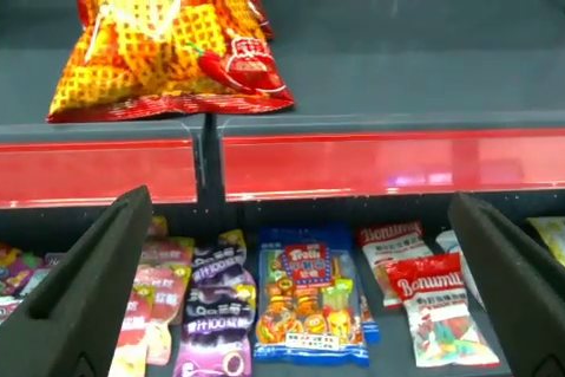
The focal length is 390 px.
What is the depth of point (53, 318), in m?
0.077
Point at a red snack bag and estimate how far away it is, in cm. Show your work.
Pixel: (425, 278)
Edge pixels: (424, 258), (457, 363)
Apparent size = √((457 − 424)² + (363 − 258)²) = 110 px
Actual size ≈ 14.5 cm
Depth = focal length × actual size / apparent size = 390 × 14.5 / 110 = 51.4 cm
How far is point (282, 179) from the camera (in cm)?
22.3
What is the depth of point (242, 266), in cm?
56.8
